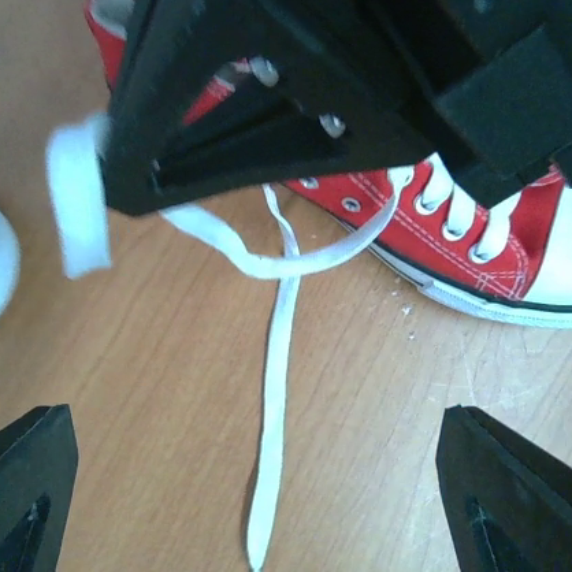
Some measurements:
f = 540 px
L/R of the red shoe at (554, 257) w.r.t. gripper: right
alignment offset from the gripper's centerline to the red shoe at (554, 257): right: 5 in, down: 1 in
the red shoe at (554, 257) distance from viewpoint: 8 in
